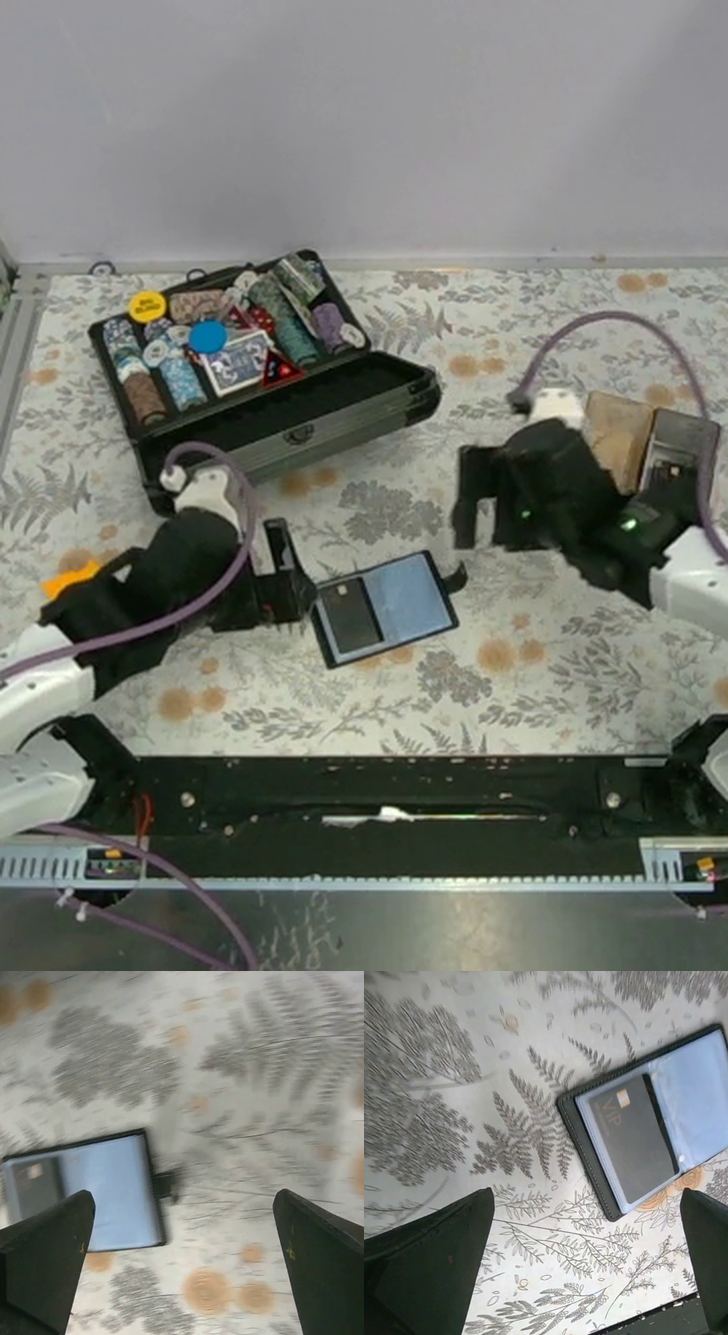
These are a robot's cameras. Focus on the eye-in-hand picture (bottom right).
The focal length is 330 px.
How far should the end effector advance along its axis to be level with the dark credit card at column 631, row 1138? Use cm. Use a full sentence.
Depth-wise, along the approach, the dark credit card at column 631, row 1138 lies in front of the fingers by 8.4 centimetres.
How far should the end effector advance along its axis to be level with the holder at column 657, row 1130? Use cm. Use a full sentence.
Depth-wise, along the approach, the holder at column 657, row 1130 lies in front of the fingers by 9.4 centimetres.
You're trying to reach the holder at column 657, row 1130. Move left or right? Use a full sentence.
To center on the holder at column 657, row 1130, the arm must translate right.
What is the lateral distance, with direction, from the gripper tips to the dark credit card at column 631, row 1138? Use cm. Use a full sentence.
Taken left-right from the claw, the dark credit card at column 631, row 1138 is located 3.0 centimetres right.
